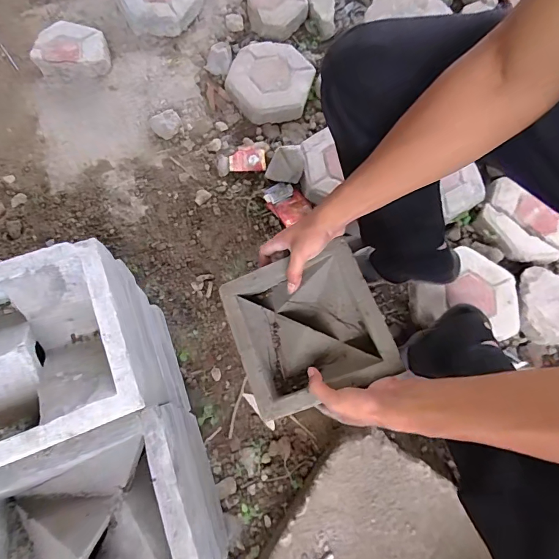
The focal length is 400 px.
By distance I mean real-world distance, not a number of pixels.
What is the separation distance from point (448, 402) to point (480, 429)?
1.50 inches

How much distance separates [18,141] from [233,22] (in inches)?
24.29

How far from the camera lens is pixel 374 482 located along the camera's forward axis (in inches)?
27.17

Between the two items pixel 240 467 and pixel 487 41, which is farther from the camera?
pixel 240 467

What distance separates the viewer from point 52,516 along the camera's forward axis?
1.289ft

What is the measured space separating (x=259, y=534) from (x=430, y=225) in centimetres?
60.4

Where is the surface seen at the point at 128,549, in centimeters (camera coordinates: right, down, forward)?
(-14.8, 25.9, 39.6)

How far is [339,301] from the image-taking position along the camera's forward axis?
58.3cm

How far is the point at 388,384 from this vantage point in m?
0.514

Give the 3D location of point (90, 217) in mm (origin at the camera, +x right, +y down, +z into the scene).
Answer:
(-425, -140, 857)

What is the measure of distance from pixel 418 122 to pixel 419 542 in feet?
2.061

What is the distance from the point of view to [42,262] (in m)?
0.420

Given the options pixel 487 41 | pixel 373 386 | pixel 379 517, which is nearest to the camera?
pixel 487 41

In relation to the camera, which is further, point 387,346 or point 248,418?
point 248,418

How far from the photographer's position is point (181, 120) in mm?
909

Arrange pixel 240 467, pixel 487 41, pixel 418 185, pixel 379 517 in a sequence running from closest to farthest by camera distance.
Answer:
pixel 487 41 < pixel 418 185 < pixel 379 517 < pixel 240 467

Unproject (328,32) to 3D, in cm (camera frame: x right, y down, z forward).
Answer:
(12.6, -64.9, 101.3)

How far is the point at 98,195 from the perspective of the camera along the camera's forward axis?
862mm

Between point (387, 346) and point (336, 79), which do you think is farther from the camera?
point (387, 346)

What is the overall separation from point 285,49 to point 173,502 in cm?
95.0

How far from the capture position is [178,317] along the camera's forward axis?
2.676 feet

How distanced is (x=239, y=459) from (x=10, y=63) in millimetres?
1055

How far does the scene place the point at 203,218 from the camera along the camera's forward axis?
2.882 ft
